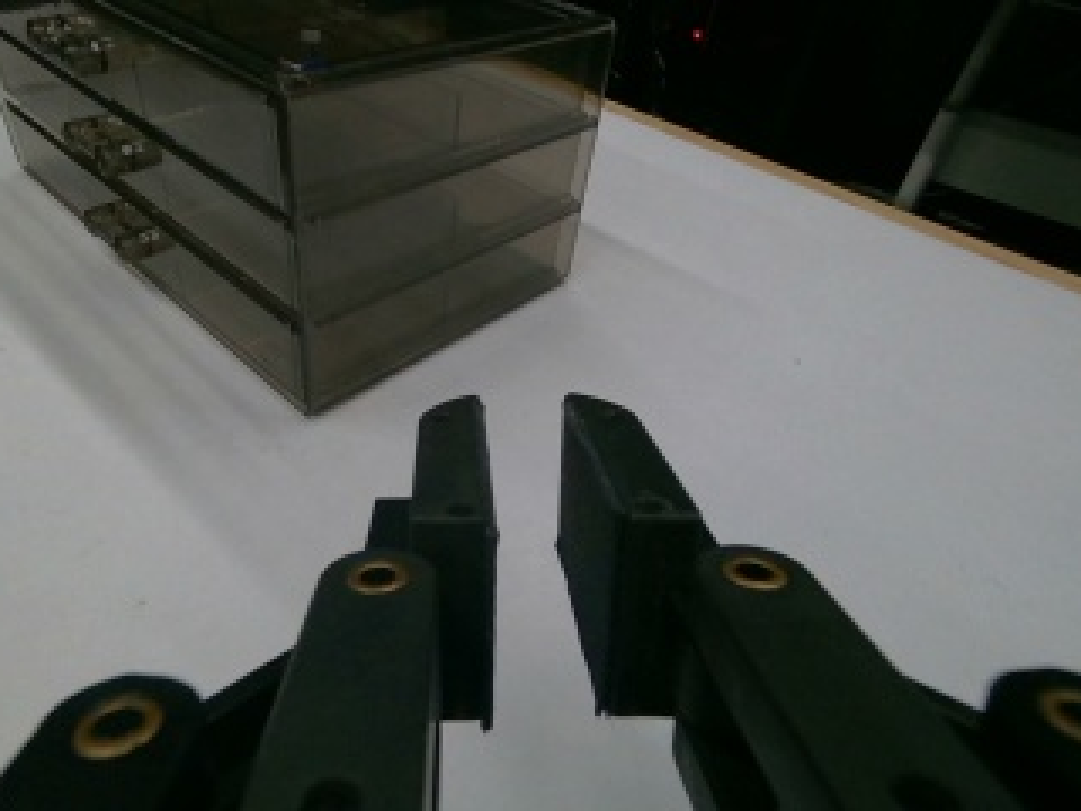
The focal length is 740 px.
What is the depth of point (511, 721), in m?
0.168
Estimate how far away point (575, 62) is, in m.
0.240
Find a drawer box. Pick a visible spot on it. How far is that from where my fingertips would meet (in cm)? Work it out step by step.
Where the fingertips would meet: at (519, 448), depth ~ 11.2 cm
Drawer box: at (305, 187), depth ~ 18.7 cm
Forward = object depth - fingertip depth = 18.7 - 11.2 = 7.5 cm
Right of the fingertips ~ -4.8 cm
Down from the fingertips ~ -6.2 cm
Distance = sqrt(forward**2 + right**2 + down**2) = sqrt(7.5**2 + (-4.8)**2 + (-6.2)**2) = 10.9 cm
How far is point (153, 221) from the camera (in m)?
0.259
